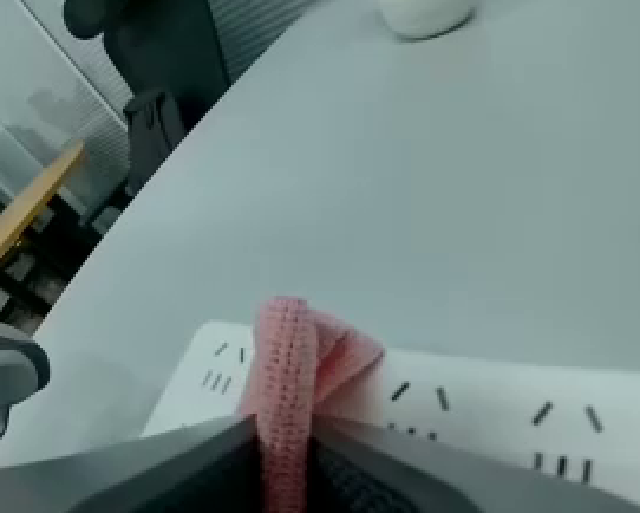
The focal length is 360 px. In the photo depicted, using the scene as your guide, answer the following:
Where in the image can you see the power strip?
(605,440)

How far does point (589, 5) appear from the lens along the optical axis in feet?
0.823

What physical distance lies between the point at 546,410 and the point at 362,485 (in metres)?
0.063

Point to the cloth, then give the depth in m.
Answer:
(291, 379), 0.090 m

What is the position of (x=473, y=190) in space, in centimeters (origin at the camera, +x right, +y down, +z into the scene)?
(8.7, -3.7, 19.2)

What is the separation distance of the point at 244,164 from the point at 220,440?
301 mm

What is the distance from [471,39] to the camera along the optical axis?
30.2cm

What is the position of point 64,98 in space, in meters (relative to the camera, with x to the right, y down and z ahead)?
(-1.141, -0.713, 1.284)

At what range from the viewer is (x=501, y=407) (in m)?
0.103

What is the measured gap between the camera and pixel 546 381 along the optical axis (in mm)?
103

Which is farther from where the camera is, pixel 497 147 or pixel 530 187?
pixel 497 147

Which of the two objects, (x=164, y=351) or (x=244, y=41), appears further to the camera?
(x=244, y=41)

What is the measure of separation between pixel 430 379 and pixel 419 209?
4.37 inches

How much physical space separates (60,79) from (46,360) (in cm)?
163.6

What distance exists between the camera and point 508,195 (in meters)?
0.179

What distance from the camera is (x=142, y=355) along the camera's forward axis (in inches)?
9.27

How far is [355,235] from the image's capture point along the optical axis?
0.701ft

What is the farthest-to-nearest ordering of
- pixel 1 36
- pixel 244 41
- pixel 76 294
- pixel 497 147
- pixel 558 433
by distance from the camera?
pixel 1 36, pixel 244 41, pixel 76 294, pixel 497 147, pixel 558 433

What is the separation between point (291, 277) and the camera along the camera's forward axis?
215mm
